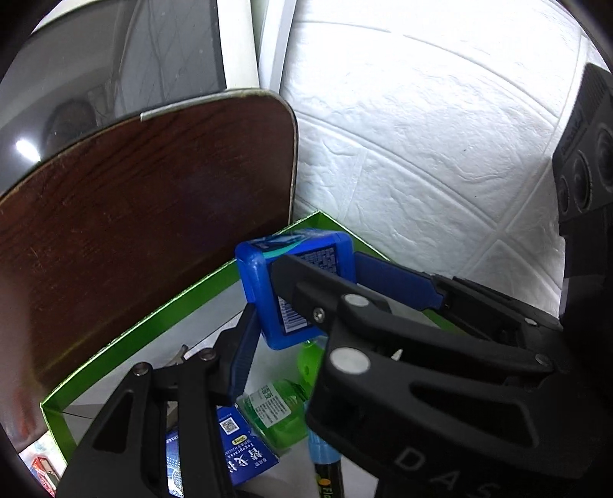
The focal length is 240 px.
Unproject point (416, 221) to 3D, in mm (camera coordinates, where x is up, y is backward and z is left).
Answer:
(18, -136, -69)

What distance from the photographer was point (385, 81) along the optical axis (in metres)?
0.101

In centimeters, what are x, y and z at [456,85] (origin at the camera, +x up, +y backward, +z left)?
(8.2, -7.7, -7.3)

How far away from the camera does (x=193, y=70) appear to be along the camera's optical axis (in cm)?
9.2

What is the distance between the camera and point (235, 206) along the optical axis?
0.126m

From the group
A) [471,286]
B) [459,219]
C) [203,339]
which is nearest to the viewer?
[471,286]

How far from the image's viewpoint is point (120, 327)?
0.320 feet

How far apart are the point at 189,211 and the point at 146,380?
7.9cm

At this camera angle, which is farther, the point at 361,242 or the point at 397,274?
the point at 361,242

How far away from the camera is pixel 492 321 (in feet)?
0.244

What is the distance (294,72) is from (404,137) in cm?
9.1

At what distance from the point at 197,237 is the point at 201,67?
0.102m

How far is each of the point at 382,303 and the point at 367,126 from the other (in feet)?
0.358

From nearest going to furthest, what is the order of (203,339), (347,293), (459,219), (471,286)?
1. (347,293)
2. (471,286)
3. (459,219)
4. (203,339)

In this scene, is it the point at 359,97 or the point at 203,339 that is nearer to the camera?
the point at 359,97

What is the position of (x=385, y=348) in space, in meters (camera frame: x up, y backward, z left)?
(-0.024, -0.051, -0.019)

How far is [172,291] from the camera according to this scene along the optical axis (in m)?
0.121

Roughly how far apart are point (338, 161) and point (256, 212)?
66mm

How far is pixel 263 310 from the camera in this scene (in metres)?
0.103

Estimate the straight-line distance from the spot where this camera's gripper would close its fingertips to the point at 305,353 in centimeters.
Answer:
2.7

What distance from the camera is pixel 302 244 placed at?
110mm

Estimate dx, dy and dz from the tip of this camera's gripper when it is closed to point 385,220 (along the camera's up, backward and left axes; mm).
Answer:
(55, -22, -53)

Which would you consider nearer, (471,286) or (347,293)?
(347,293)

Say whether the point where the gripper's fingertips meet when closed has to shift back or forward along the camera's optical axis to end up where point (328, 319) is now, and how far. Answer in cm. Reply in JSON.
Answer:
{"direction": "back", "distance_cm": 6.3}

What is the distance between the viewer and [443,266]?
5.37 inches

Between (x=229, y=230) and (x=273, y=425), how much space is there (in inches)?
4.53

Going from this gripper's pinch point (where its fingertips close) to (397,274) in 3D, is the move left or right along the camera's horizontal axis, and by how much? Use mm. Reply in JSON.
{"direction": "right", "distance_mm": 46}
